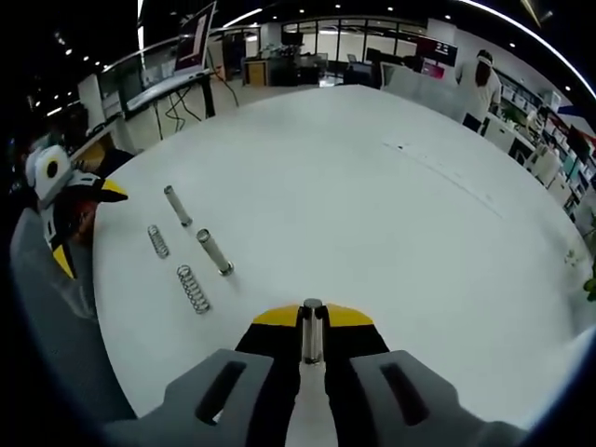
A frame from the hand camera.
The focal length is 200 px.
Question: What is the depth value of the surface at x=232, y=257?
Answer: 194 mm.

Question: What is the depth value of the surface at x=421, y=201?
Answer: 254 mm.

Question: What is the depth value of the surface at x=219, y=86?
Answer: 3517 mm.

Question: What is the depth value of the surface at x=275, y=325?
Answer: 83 mm.

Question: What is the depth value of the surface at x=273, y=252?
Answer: 199 mm.

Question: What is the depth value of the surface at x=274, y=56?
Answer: 3285 mm.

